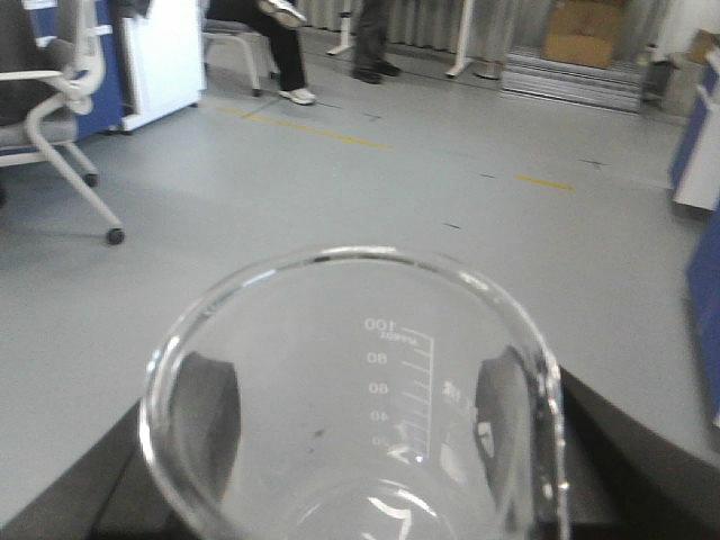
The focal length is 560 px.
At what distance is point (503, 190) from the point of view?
2763 mm

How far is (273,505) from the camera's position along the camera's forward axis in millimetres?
121

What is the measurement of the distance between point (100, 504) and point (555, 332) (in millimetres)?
1912

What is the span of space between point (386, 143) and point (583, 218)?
1.153m

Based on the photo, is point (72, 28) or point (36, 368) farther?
point (72, 28)

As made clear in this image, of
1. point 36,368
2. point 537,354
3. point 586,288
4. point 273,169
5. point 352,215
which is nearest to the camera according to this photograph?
point 537,354

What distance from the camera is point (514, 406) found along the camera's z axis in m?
0.108

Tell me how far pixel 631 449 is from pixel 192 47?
3.477m

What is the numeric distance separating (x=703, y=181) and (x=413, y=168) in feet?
4.359

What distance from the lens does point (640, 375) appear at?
1.703m

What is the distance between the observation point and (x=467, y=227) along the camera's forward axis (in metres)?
2.406

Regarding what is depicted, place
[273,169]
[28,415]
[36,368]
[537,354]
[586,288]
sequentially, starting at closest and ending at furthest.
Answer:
[537,354]
[28,415]
[36,368]
[586,288]
[273,169]

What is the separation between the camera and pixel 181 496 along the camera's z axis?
83mm

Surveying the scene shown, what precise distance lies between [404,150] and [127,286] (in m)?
1.752

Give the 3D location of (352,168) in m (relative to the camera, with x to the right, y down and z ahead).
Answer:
(-0.032, -0.429, 2.834)

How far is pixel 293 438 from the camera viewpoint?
0.129 m

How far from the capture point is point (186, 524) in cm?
8.0

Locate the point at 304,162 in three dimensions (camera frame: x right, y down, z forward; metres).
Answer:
(-0.279, -0.458, 2.836)

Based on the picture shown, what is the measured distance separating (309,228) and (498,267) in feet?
2.520

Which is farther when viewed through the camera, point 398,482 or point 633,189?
point 633,189

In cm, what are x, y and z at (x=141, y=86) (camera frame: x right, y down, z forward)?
(-113.1, -86.4, 290.8)

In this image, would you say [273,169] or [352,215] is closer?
[352,215]

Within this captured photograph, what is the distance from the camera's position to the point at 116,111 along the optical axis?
2805 millimetres
